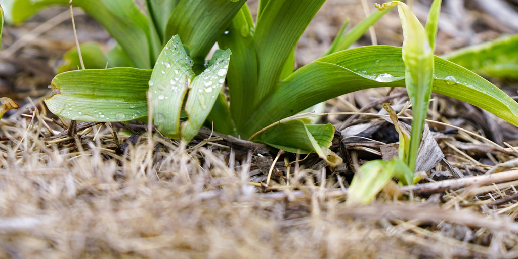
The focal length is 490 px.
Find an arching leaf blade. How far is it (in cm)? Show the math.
Pixel: (100, 94)
Opposite edges: (44, 100), (146, 91)
Size in pixels = √((146 - 44)² + (100 - 91)²) = 102 px
True size ≈ 6.5 cm
Distance = focal length · true size / size in pixels = 490 · 6.5 / 102 = 31.2 cm
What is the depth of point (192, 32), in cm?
33.1
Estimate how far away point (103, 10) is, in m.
0.383
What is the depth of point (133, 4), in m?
0.387
